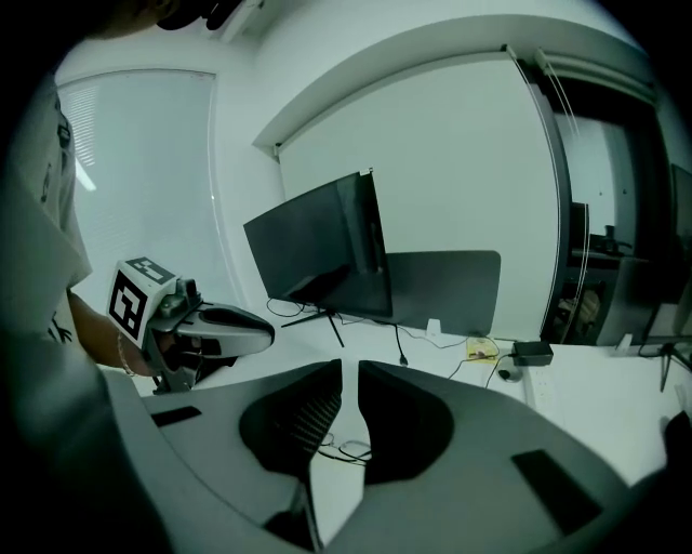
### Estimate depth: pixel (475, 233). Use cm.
Approximately 47.9 centimeters.

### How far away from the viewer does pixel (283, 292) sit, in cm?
Estimated at 67.0 centimeters.

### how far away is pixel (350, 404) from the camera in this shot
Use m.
0.302 meters or so.

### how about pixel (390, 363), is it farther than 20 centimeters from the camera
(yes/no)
yes

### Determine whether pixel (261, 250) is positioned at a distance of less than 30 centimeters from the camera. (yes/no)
no

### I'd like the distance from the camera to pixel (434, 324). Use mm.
Somewhere near 444 millimeters.

